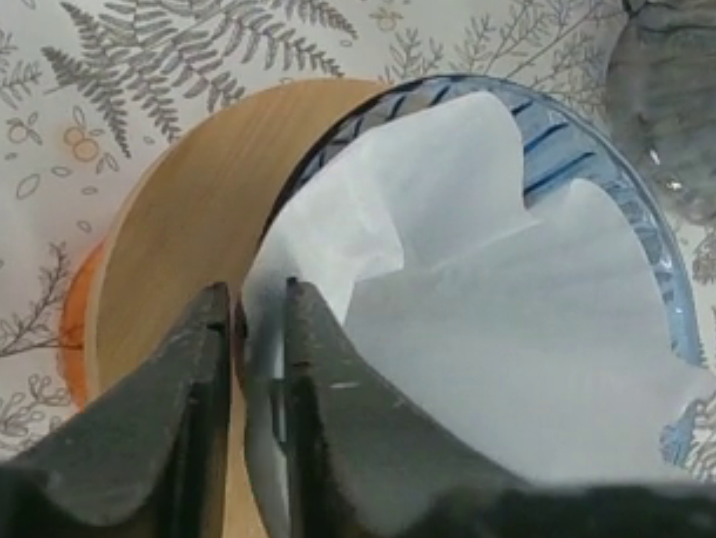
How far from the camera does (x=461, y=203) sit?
0.170 metres

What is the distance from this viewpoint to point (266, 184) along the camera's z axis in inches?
7.98

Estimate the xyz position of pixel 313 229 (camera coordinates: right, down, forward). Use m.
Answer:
(-0.007, -0.007, 0.148)

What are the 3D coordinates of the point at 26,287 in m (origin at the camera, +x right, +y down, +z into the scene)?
(-0.114, 0.007, 0.309)

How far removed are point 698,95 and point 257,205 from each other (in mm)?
252

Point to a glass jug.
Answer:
(689, 83)

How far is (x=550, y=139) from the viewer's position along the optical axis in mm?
180

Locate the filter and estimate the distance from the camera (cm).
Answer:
(489, 283), 17.9 cm

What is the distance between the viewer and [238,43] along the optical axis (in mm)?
352

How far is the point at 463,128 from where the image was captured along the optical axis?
163mm

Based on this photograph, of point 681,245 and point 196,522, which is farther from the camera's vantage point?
point 681,245

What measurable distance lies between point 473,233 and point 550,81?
0.267 m

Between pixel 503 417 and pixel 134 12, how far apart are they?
0.227 metres

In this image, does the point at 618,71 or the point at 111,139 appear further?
the point at 618,71

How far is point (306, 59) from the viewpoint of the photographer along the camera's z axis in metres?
0.365

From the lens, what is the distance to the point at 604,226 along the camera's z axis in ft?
0.600

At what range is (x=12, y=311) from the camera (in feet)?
1.007

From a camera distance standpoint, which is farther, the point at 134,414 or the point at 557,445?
the point at 557,445

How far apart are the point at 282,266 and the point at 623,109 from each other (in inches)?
12.29
